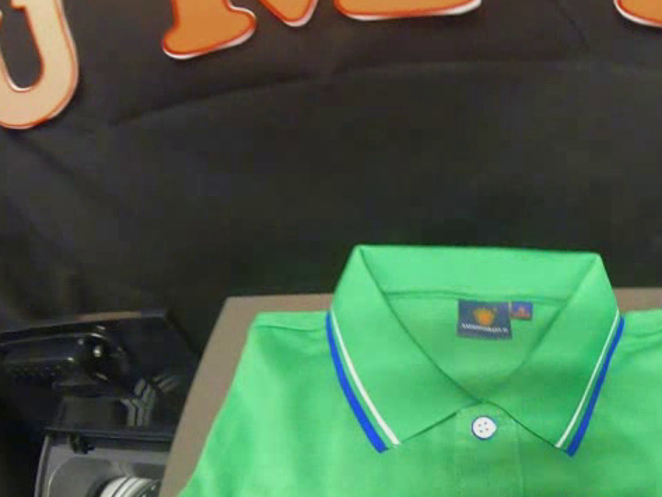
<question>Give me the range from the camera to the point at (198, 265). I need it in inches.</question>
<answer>30.4</answer>
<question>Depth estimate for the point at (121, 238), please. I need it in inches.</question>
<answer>29.6</answer>
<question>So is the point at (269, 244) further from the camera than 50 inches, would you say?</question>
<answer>no</answer>
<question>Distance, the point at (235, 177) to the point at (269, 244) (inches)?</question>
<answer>5.6</answer>
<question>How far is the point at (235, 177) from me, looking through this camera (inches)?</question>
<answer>24.6</answer>
